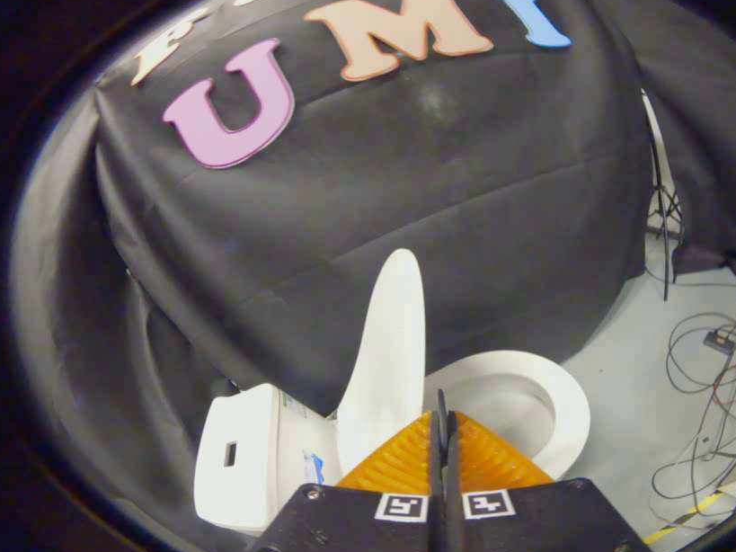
Question: Can you see whether the point at (312, 160) or the point at (437, 356) is farther from the camera?
Answer: The point at (437, 356).

Question: What's the distance to the point at (292, 188) from the camera position?
Answer: Around 45.2 centimetres.

Question: Is the point at (247, 369) at a shallower depth than the point at (440, 281)? Return a boolean.
Answer: False

Question: How far do you reckon the point at (292, 188) is from the point at (440, 281)?
Answer: Around 32.9 centimetres.

Question: distance from camera to the point at (618, 294)?
Answer: Around 58.6 centimetres.

Question: I need to know if the point at (549, 226) is closer than 20 centimetres to the camera. Return a boolean.
Answer: False

Question: Measure how far the point at (549, 226) and the point at (618, 294) are from each other.
Answer: Around 39.6 centimetres.

Question: distance between the point at (312, 160) and the point at (247, 369)?
Answer: Around 52.6 centimetres.

